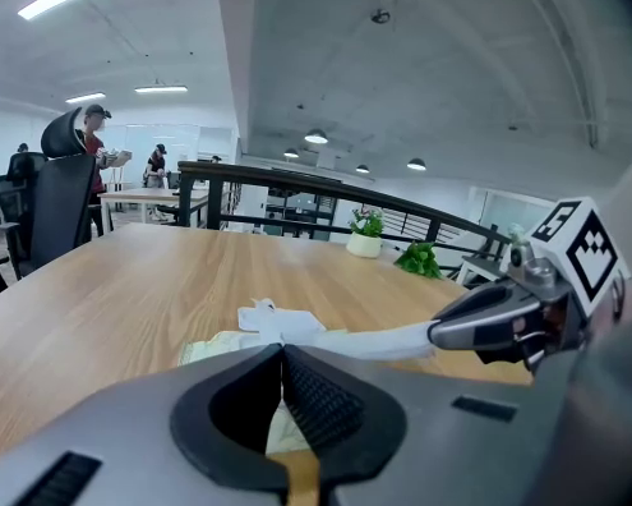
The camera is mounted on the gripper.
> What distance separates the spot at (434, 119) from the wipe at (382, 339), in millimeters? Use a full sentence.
The spot at (434, 119) and the wipe at (382, 339) sit about 5463mm from each other.
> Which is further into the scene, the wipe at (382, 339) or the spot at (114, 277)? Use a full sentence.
Comparing the spot at (114, 277) and the wipe at (382, 339), the more distant object is the spot at (114, 277).
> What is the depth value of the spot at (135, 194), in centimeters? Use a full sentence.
The z-distance from the camera to the spot at (135, 194) is 117.4cm.
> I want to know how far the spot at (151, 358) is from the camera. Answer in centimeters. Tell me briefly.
Measured from the camera, the spot at (151, 358) is 15.0cm away.
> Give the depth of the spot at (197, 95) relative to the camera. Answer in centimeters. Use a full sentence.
The range from the camera to the spot at (197, 95) is 317.7cm.
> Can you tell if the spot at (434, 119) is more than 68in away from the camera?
yes
